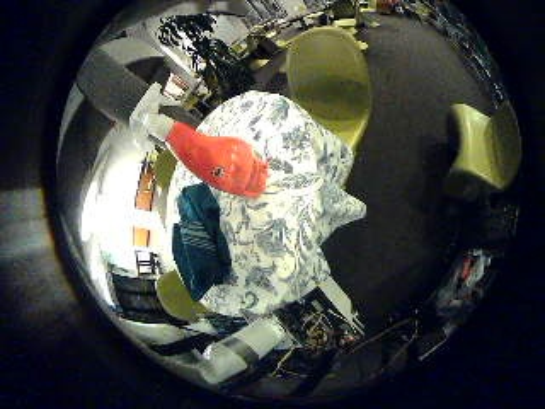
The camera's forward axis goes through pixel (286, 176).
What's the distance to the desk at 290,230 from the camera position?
~24.1 cm
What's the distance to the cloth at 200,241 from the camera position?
~25.4 cm
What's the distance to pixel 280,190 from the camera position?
~28.0 cm
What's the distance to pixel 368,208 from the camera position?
~87.5 cm
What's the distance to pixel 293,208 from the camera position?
~25.3 cm
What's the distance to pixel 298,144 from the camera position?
~29.8 cm
